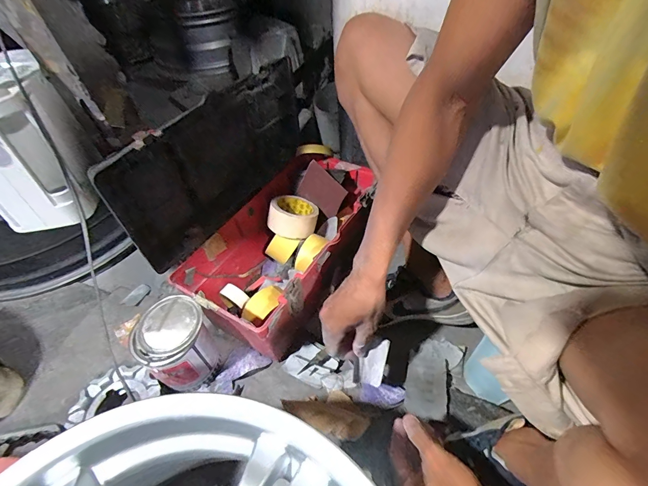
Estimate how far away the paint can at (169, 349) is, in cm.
55.1
